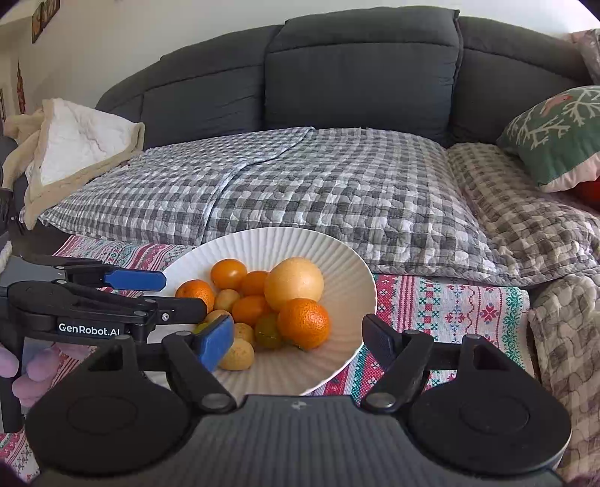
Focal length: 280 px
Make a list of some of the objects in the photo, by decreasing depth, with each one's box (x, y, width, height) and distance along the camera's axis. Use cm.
- dark gray sofa: [96, 6, 496, 142], 52.9 cm
- gray checkered quilt: [41, 128, 559, 158], 29.4 cm
- small beige round fruit: [214, 289, 27, 23], 24.2 cm
- white fluted bowl: [148, 227, 228, 173], 22.3 cm
- large yellow-orange fruit: [264, 257, 60, 54], 21.4 cm
- small beige round fruit: [234, 323, 20, 21], 20.9 cm
- patterned tablecloth: [0, 236, 533, 244], 20.8 cm
- green round fruit: [254, 313, 30, 37], 20.4 cm
- small beige round fruit: [219, 338, 36, 32], 18.1 cm

